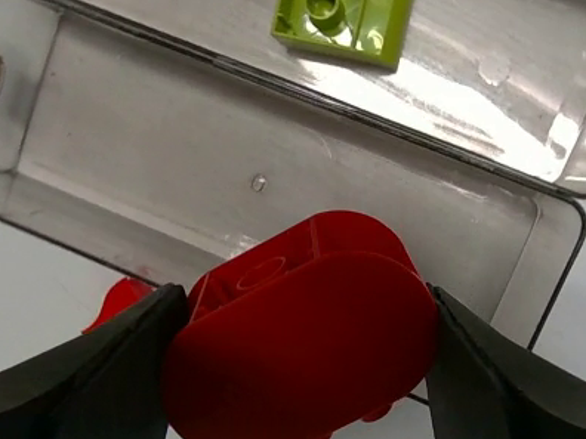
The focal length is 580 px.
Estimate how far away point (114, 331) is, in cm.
10.9
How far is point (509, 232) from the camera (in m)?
0.236
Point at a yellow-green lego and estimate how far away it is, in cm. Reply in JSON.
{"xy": [342, 6], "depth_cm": 21.3}
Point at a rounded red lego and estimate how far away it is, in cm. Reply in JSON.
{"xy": [301, 339], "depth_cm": 12.0}
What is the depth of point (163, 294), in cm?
13.6
